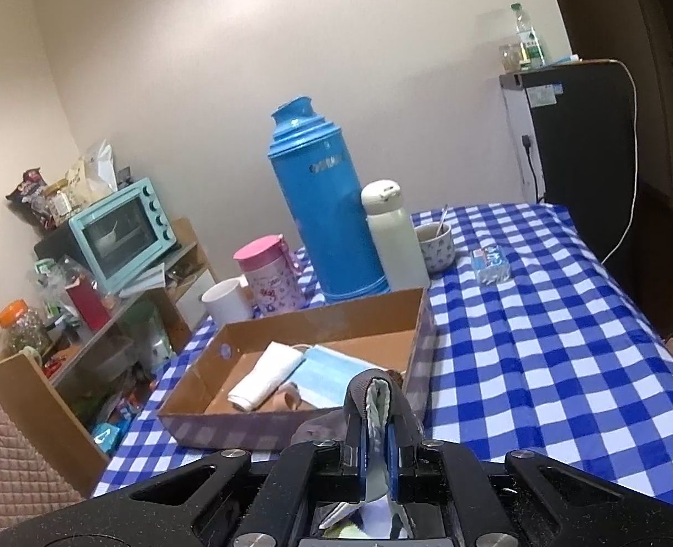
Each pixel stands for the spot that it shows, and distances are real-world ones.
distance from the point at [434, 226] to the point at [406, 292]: 232 mm.
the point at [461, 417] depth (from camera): 394 mm.
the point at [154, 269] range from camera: 1352 mm.
